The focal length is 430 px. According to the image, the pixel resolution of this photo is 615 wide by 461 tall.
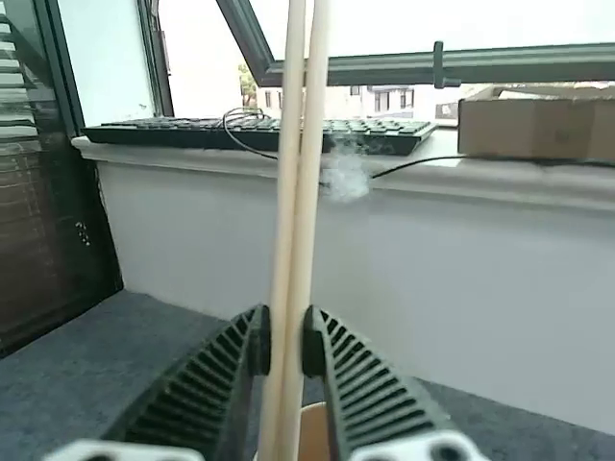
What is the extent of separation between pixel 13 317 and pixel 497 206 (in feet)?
2.10

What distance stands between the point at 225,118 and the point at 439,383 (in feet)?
1.31

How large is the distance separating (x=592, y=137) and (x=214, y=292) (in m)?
0.50

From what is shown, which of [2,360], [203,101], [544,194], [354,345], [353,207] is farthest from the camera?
[203,101]

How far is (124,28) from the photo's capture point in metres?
0.68

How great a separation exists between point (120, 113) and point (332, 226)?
430 mm

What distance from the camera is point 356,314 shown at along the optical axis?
52.2cm

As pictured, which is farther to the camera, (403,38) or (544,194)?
(403,38)

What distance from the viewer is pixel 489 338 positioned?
45.0 cm

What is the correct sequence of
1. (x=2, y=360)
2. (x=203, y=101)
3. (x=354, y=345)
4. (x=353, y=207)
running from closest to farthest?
(x=354, y=345), (x=353, y=207), (x=2, y=360), (x=203, y=101)

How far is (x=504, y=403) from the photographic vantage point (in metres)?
0.47

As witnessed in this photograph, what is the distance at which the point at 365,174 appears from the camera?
0.41 meters

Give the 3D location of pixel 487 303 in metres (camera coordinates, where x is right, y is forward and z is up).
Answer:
(0.170, 0.437, -0.073)

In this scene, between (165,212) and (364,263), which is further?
(165,212)

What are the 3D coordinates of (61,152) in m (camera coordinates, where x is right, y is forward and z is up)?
(-0.368, 0.625, 0.113)

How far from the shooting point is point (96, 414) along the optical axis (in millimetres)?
491

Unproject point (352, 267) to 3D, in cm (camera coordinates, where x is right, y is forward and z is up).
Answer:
(3.9, 50.0, -4.2)

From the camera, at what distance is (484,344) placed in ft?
1.49

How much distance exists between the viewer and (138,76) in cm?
71.3

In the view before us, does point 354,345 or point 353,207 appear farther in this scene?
point 353,207

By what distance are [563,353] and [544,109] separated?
0.24m

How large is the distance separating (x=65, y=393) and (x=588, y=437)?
1.899 feet

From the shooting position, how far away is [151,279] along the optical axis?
69.6 cm
